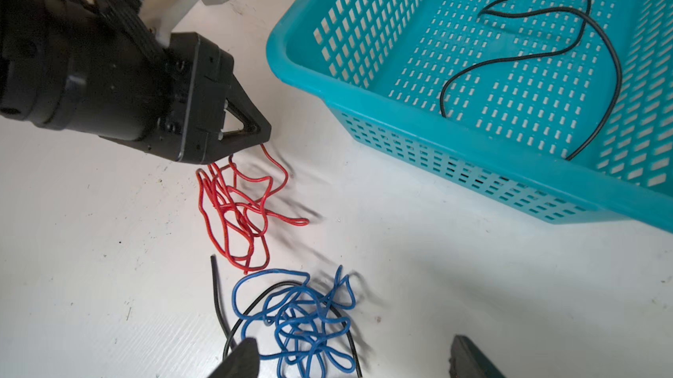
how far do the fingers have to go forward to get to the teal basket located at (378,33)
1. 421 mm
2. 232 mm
2.
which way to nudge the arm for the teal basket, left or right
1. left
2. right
2.
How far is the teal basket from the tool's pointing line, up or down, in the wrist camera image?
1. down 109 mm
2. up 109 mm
2.
